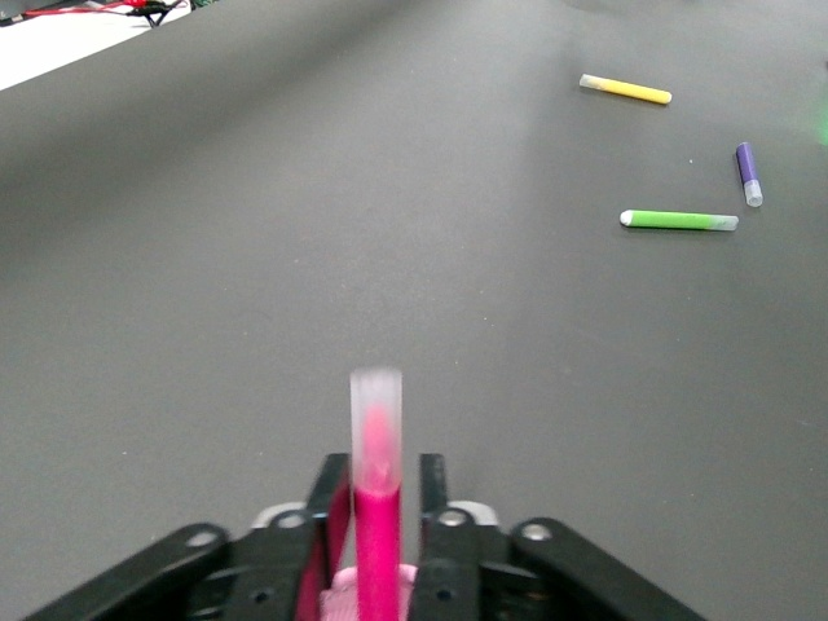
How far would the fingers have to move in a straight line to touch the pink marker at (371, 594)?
2.8 cm

